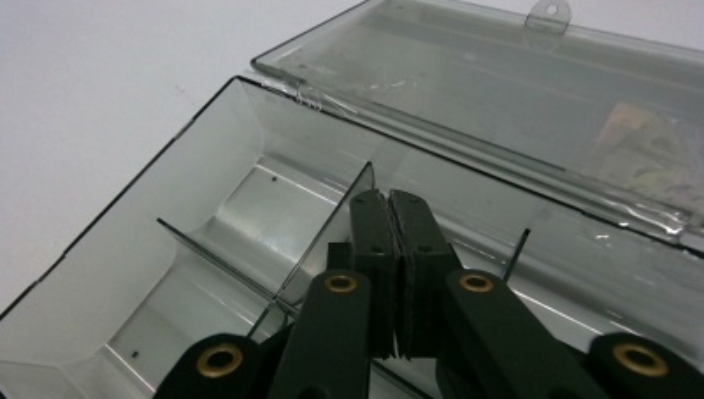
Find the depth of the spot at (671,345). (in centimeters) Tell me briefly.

The z-distance from the camera to the spot at (671,345) is 12.0 cm.

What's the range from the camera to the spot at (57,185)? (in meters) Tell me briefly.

The camera sees the spot at (57,185) at a depth of 0.198 m.

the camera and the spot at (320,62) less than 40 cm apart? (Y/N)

Y

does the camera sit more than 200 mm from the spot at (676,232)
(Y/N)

N

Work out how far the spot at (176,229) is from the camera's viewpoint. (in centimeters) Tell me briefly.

Looking through the camera, the spot at (176,229) is about 15.3 cm away.

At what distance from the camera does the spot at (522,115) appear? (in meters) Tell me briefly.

The depth of the spot at (522,115) is 0.168 m.

